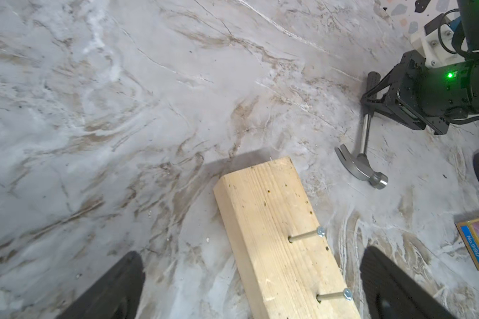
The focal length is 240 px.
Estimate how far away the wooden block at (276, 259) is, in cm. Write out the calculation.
Real span ~ 8.5 cm
Opposite edges: (239, 274), (326, 240)
Apparent span = sqrt((326 - 239)**2 + (274 - 240)**2) = 93 px
Depth = focal length * real span / apparent span = 240 * 8.5 / 93 = 21.9 cm
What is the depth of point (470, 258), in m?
0.332
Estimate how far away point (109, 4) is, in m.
0.321
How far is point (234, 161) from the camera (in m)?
0.278
